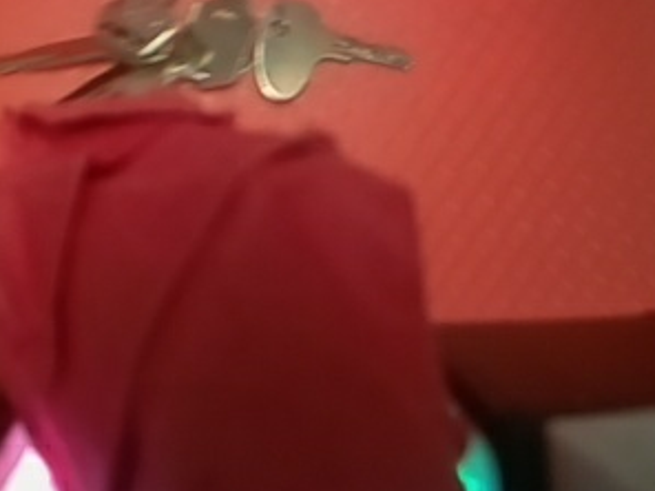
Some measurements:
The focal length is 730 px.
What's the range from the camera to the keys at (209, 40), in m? approximately 0.230 m
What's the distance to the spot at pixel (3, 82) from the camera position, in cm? approximately 22.4 cm
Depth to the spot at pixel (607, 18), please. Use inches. approximately 9.8 in
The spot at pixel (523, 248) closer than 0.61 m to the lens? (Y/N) Y
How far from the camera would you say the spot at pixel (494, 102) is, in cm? approximately 24.8 cm
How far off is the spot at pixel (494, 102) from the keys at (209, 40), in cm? approximately 9.7 cm
